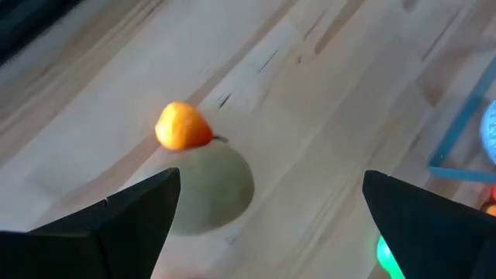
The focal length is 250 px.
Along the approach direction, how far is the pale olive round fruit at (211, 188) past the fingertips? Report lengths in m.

About 0.026 m.

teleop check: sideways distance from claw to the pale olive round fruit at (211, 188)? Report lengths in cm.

Something like 3.1 cm left.

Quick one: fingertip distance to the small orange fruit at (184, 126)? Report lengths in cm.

approx 7.2 cm

